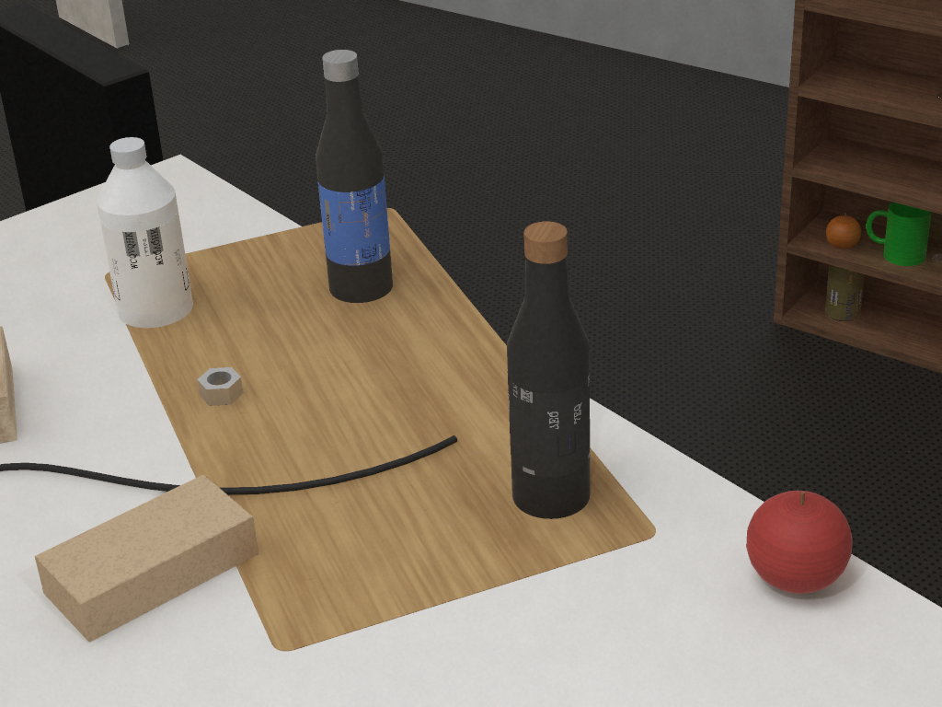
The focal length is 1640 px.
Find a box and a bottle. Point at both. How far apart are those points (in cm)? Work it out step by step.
Box: pixel (146, 556), depth ≈ 116.6 cm
Bottle: pixel (548, 385), depth ≈ 117.3 cm
Difference across the image ≈ 31.1 cm
Depth difference = 117.3 - 116.6 = 0.7 cm
Distance = √(difference across the image² + depth difference²) = √(31.1² + 0.7²) = 31.1 cm
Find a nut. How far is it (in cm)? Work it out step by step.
Position in the image: (220, 386)
Edges: (199, 387), (241, 385)
Apparent size = √((241 - 199)² + (387 - 385)²) = 42 px
Physical size ≈ 3.5 cm
Depth = focal length × physical size / apparent size = 1640 × 3.5 / 42 = 136.7 cm
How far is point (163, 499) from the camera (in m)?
1.221
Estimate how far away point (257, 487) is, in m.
1.279
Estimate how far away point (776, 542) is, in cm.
112.5
